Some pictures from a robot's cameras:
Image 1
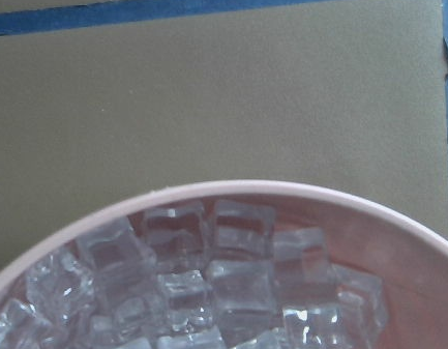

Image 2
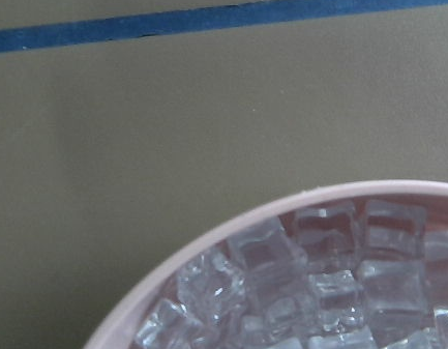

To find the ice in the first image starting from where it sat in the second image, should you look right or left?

left

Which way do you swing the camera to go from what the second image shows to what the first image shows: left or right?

right

